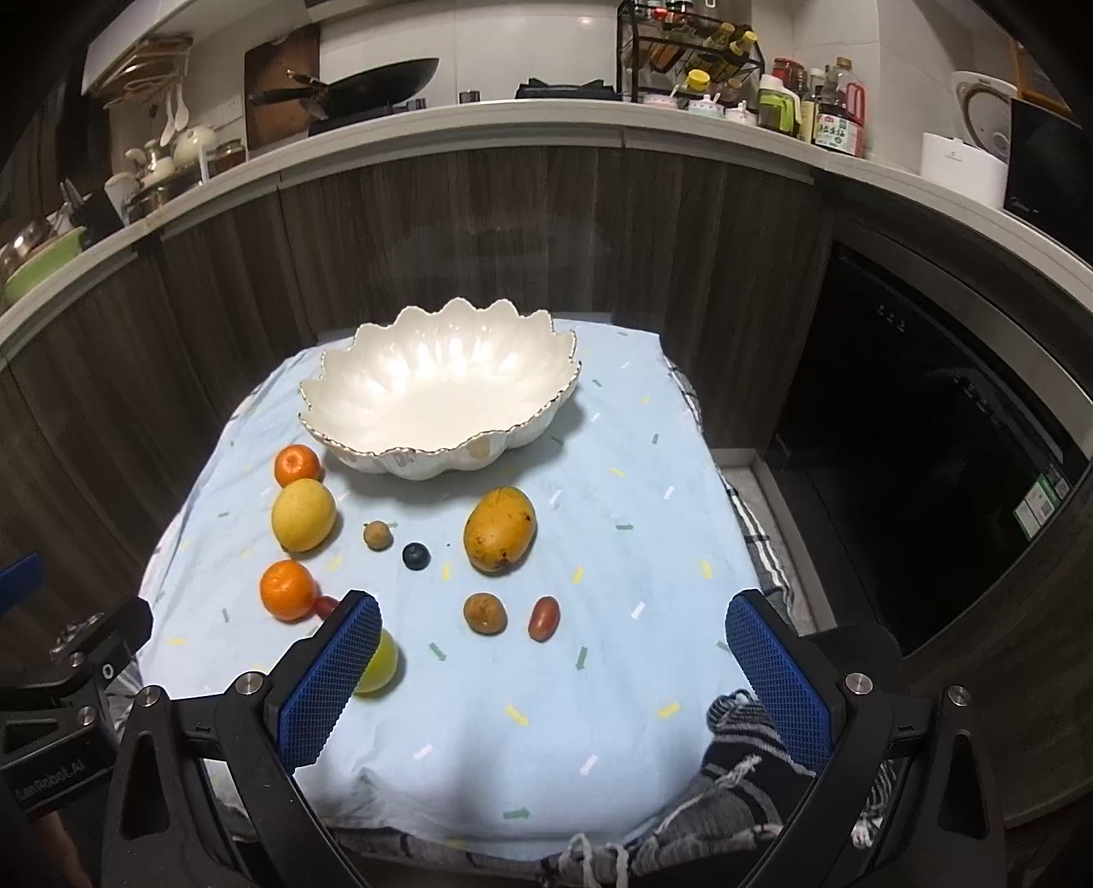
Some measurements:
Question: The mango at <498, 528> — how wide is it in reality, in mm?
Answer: 50 mm

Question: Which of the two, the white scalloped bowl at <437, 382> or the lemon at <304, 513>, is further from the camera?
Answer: the white scalloped bowl

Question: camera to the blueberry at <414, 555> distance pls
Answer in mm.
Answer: 299 mm

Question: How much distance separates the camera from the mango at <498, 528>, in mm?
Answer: 291 mm

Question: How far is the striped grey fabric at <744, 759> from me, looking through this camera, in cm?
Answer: 16.1 cm

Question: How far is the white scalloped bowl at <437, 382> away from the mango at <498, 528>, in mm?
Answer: 256 mm

